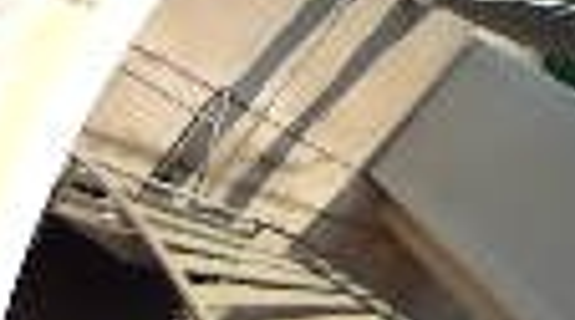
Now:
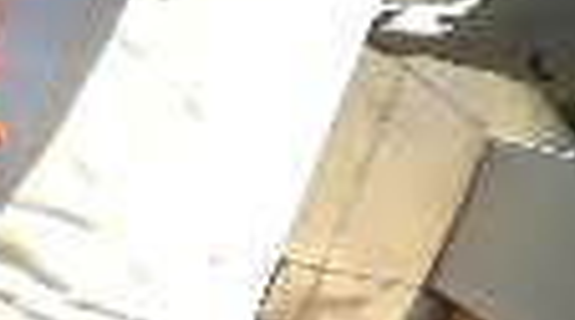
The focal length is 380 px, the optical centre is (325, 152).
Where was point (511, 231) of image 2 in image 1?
[469, 137]
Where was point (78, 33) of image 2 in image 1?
out of view
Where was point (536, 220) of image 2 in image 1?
[499, 134]
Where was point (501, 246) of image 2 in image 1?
[453, 149]
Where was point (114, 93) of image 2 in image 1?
out of view
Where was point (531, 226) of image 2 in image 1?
[492, 138]
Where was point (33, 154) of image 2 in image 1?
out of view
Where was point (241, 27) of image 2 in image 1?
out of view
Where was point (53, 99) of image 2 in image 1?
out of view
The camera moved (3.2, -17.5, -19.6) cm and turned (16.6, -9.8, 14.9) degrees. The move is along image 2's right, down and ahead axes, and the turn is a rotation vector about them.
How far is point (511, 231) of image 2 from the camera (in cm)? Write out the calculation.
Match in image 1: (469, 137)
Lens distortion: too large to triangulate
Estimated depth ≈ 152.9 cm
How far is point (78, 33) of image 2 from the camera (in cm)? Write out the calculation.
Match in image 1: out of view, so can't triangulate
Estimated depth ≈ 22.2 cm
